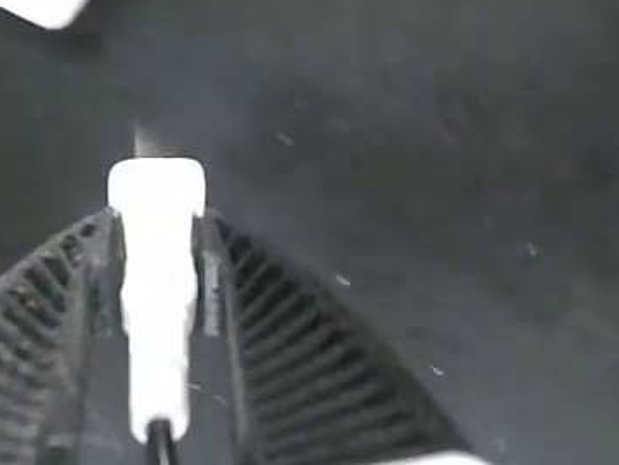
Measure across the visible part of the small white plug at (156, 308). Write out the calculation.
Real span ~ 4.3 cm
Opposite edges: (156, 158), (156, 419)
Span in pixels = 419 - 158 = 261 px
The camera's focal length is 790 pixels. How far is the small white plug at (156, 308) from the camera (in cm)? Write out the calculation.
Distance = focal length * real span / span in pixels = 790 * 4.3 / 261 = 13.0 cm
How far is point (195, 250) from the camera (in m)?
0.13
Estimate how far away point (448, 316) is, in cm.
16.8
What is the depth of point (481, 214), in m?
0.16
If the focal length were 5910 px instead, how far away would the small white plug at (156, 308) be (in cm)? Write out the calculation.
Distance = focal length * real span / span in pixels = 5910 * 4.3 / 261 = 97.4 cm
